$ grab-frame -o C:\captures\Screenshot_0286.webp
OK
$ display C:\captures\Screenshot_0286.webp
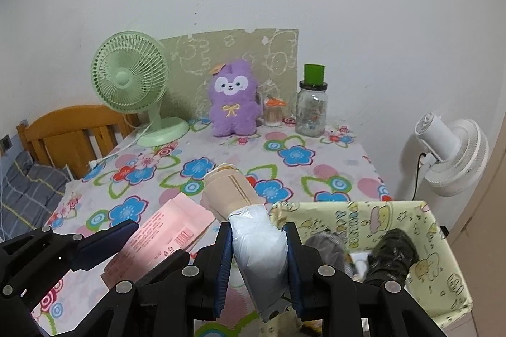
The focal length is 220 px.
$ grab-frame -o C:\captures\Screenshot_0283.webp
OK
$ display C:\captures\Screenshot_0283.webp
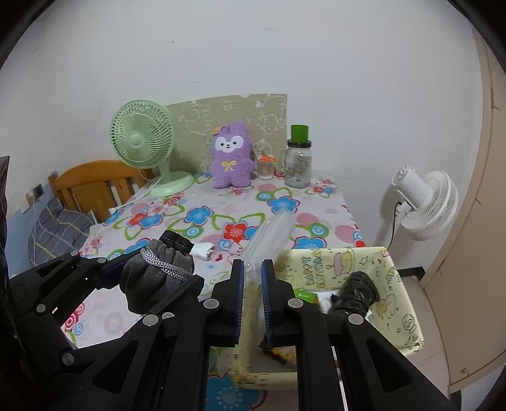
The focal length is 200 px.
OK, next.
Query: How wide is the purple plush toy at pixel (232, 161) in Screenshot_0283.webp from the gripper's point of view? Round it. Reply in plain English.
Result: It measures about 13 cm.
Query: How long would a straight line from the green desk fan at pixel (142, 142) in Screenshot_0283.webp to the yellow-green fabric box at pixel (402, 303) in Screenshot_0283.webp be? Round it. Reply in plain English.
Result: Best guess: 64 cm.
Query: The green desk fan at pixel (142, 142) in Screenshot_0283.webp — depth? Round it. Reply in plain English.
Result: The camera is 45 cm from the green desk fan at pixel (142, 142) in Screenshot_0283.webp.
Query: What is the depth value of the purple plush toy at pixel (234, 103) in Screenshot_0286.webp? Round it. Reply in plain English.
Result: Close to 55 cm.
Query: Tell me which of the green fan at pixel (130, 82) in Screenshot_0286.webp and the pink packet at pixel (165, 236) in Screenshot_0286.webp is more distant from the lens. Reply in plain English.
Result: The green fan is further.
